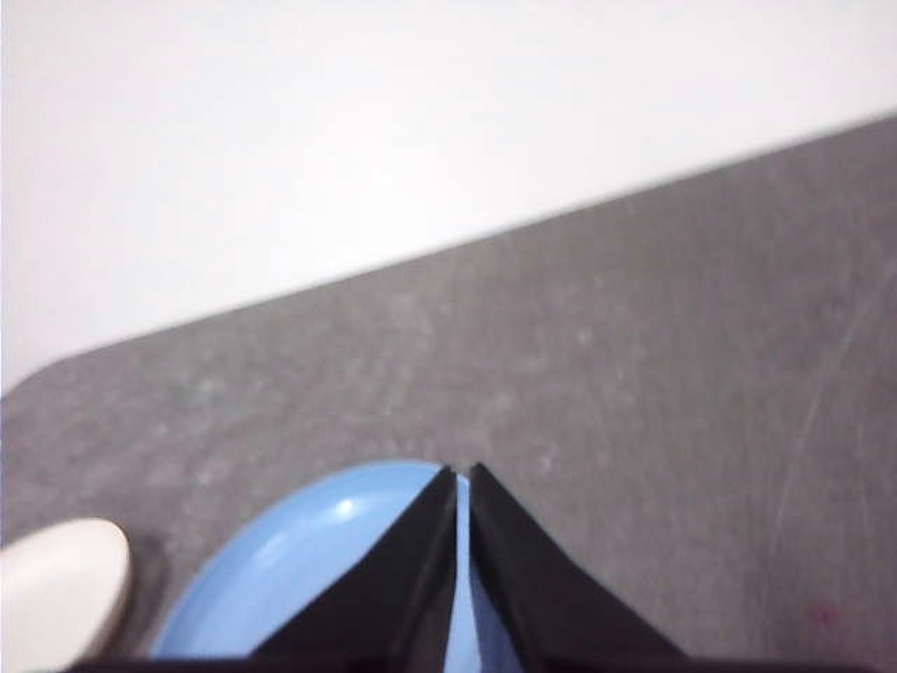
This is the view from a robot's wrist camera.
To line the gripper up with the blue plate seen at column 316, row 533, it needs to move 9.0 cm left.
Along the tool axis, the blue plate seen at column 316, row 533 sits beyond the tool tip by 21.8 cm.
